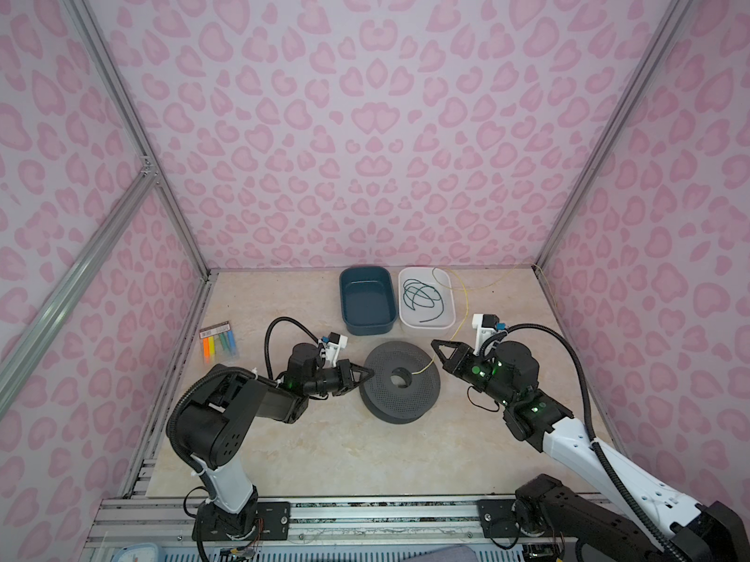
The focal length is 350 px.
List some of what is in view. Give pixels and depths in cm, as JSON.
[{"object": "dark teal plastic tray", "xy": [367, 292], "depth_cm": 117.4}, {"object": "dark green cable", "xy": [403, 287], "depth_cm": 113.3}]
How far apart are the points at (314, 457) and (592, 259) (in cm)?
94.2
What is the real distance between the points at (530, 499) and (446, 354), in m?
0.42
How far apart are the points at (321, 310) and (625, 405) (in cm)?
85.9
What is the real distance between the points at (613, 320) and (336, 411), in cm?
77.1
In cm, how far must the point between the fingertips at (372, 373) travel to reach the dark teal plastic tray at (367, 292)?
36.3
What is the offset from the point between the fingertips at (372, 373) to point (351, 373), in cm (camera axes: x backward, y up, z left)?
3.4, 0.5, 5.4
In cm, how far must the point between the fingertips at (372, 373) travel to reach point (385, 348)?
7.6
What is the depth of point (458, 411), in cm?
91.1
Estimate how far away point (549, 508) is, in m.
0.62
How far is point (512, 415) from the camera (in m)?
0.60
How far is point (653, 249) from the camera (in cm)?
81.9
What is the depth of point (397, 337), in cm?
105.6
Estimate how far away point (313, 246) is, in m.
1.19
